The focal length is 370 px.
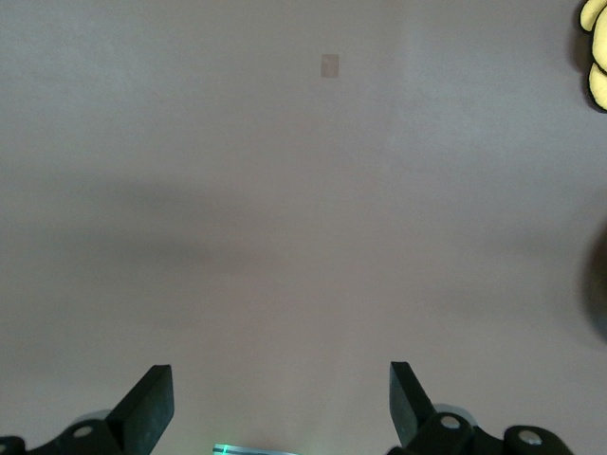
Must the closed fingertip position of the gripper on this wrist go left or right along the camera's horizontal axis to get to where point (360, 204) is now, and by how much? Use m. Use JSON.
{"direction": "right", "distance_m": 0.090}

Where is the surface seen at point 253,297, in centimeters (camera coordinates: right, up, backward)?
(-8.2, -10.2, -57.1)

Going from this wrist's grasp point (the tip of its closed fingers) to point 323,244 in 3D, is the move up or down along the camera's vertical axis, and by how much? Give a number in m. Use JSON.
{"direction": "up", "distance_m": 0.044}

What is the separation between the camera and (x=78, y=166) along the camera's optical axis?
52.6cm

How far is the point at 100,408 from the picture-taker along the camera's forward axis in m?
0.618

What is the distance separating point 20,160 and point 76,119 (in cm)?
10.5

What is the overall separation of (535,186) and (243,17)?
474mm

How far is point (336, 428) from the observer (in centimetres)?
62.8

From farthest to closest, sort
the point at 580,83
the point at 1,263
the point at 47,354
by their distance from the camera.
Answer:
1. the point at 47,354
2. the point at 1,263
3. the point at 580,83

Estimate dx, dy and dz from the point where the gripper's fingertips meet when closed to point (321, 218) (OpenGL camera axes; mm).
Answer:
(33, 81, -371)

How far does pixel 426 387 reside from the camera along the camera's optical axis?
23.99 inches

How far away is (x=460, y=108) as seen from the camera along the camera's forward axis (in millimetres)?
508

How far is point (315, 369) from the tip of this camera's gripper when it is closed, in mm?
467

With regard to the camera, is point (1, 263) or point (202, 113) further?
point (1, 263)

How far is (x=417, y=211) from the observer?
1.773ft

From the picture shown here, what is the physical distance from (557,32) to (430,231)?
0.311 m

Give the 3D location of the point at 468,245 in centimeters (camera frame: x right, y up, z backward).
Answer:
(24.4, -2.0, -55.3)

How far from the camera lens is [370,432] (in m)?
0.630

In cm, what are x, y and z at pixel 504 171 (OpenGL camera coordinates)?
(28.5, 8.7, -52.7)

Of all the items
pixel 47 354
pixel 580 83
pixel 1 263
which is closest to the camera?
pixel 580 83

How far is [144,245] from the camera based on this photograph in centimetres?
55.3

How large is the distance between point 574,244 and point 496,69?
0.287 m

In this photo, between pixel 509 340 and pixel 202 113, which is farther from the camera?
pixel 509 340

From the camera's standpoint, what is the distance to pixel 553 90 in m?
0.503

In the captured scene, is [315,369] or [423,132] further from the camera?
[315,369]

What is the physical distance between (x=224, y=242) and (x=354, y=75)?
301mm

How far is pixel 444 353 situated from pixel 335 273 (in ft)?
0.744
